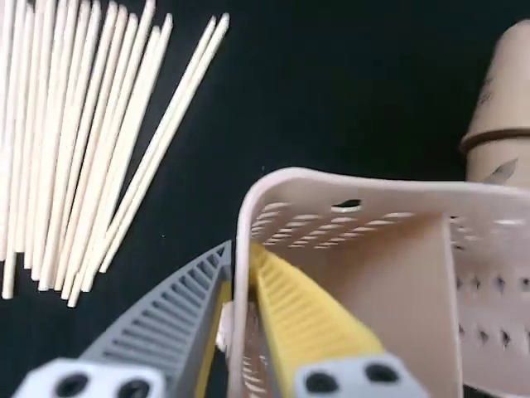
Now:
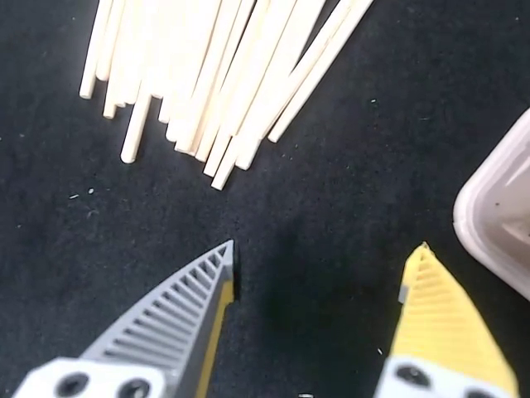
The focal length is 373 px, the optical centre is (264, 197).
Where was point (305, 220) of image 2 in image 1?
hidden
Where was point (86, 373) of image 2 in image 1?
on the gripper
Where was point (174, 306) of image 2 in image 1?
on the gripper
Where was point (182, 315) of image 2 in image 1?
on the gripper
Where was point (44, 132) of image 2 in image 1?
out of view
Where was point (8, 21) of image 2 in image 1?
out of view
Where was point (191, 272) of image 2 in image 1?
on the gripper
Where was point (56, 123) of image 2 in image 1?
out of view
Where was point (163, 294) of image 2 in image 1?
on the gripper
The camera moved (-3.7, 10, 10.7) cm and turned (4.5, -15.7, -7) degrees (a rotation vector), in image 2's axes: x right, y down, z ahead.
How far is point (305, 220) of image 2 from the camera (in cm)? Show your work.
Match in image 1: hidden, so can't triangulate
Depth ≈ 17.4 cm
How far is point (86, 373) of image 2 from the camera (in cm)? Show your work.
Match in image 1: it moves with the camera, so can't triangulate
Depth ≈ 7.6 cm
